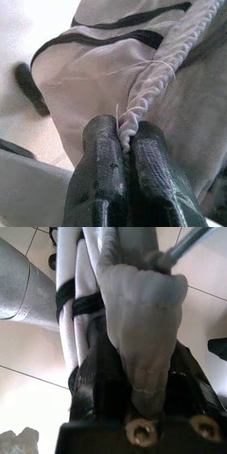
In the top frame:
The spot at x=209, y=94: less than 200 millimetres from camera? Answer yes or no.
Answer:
Yes
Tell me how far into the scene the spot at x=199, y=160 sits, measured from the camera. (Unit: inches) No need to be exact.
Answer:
That's 4 inches.
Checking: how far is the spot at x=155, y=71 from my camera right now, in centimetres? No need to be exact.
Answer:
Around 9 centimetres.
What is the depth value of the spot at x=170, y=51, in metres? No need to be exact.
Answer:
Looks like 0.10 metres.
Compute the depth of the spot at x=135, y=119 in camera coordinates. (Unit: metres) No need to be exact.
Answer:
Looks like 0.08 metres.
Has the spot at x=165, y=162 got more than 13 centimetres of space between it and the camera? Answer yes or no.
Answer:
No
